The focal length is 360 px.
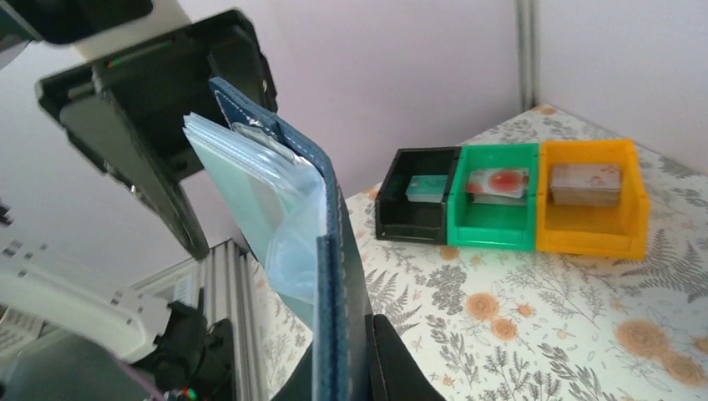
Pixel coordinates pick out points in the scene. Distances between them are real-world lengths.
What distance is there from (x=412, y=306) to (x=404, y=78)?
1.397 ft

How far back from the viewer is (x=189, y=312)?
0.468 m

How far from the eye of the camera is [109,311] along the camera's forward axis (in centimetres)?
38.5

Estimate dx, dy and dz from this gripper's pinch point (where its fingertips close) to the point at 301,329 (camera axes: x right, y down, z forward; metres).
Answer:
(-0.085, 0.160, 0.457)

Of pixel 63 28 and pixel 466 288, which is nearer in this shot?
pixel 63 28

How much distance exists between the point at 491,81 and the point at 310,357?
0.803m

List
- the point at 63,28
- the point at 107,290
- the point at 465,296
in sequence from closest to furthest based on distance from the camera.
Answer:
the point at 63,28 < the point at 107,290 < the point at 465,296

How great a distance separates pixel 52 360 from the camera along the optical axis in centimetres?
67.4

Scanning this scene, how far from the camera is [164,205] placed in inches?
5.44

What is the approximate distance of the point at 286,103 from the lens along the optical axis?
64.7 cm

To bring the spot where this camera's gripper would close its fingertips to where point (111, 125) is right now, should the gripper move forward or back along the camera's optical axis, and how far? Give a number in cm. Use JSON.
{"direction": "forward", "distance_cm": 4.8}

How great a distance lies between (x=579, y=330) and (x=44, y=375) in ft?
2.887

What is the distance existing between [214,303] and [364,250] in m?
0.290

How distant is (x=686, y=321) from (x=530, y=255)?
176mm

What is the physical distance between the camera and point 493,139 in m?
0.736

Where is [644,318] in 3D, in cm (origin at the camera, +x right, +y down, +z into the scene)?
(33.4, 13.3, 40.9)

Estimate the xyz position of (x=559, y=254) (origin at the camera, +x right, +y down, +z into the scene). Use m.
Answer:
(0.289, 0.071, 0.503)

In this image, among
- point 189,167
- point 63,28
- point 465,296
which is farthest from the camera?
point 465,296

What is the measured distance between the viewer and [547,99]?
2.516 ft

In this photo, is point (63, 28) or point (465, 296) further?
point (465, 296)

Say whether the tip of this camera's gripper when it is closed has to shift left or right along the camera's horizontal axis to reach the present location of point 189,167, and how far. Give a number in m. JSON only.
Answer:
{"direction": "left", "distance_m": 0.093}

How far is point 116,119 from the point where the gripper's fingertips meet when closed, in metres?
0.129

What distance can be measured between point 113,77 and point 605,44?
27.28 inches

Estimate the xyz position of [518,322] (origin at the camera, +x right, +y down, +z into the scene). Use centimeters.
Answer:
(20.7, 15.1, 45.4)

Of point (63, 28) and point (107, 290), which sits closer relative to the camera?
point (63, 28)

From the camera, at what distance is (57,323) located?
37.0cm

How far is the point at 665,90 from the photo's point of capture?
518 millimetres
